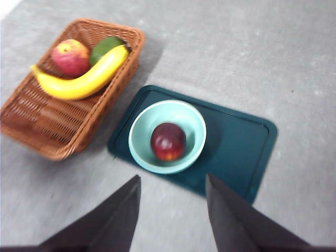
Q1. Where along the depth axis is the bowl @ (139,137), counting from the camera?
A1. Roughly 15.2 in.

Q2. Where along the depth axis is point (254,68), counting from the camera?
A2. Roughly 18.0 in.

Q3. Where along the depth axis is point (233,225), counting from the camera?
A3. Roughly 3.2 in.

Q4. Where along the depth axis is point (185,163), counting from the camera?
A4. Roughly 13.3 in.

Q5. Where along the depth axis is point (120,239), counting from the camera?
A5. Roughly 3.5 in.

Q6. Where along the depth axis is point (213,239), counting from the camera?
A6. Roughly 13.4 in.

